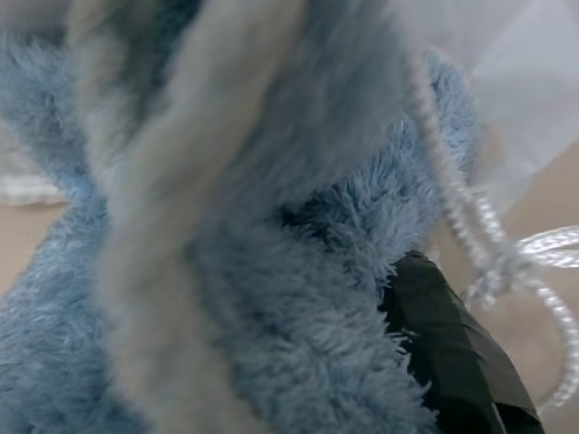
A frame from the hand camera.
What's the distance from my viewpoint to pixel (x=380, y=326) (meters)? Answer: 0.062 m.
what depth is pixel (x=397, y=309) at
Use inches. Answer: 2.5 in.
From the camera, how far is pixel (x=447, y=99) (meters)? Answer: 0.089 m.
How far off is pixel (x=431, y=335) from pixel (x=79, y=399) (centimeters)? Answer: 4.7 cm.
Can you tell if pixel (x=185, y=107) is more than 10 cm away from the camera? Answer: No.
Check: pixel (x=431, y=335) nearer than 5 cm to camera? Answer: No.
